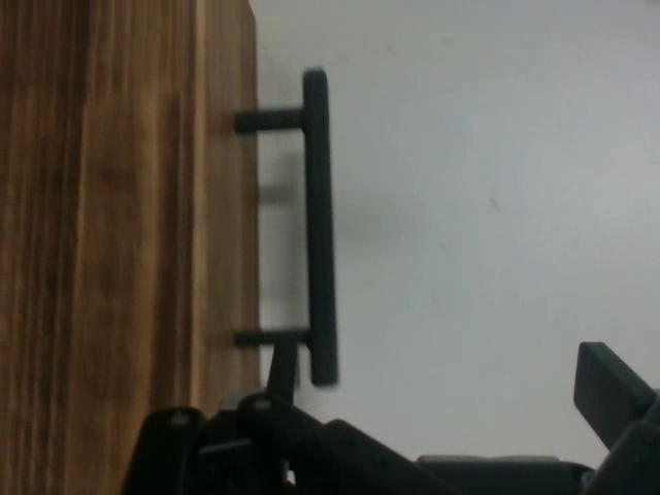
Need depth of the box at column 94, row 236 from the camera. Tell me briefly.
0.283 metres from the camera.
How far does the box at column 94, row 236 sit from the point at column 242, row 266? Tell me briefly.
Around 0.101 metres.
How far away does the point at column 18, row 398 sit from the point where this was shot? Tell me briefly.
0.271 metres, roughly.
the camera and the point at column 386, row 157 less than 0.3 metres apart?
No
